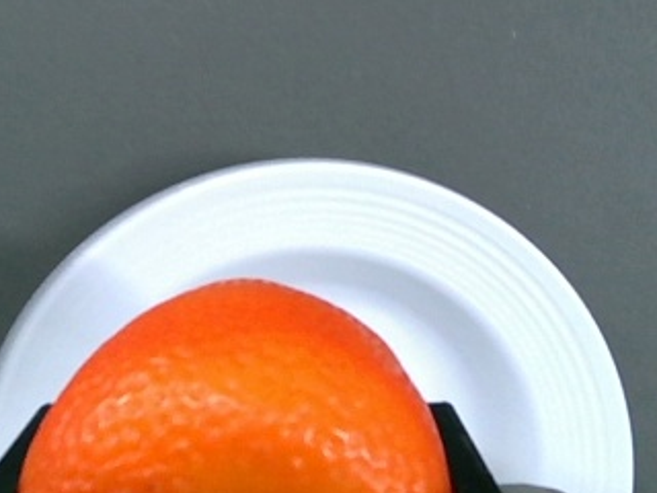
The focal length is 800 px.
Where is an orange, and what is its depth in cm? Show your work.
Position in the image: (235, 489)
Edges: (25, 466), (444, 466)
Size in pixels = 444 - 25 = 419 px
Real size ≈ 6.6 cm
Depth = focal length · real size / size in pixels = 800 · 6.6 / 419 = 12.6 cm
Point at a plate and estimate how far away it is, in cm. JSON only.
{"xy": [493, 335], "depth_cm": 27.1}
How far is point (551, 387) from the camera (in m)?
0.273
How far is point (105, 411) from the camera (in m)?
0.124
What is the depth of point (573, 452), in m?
0.277
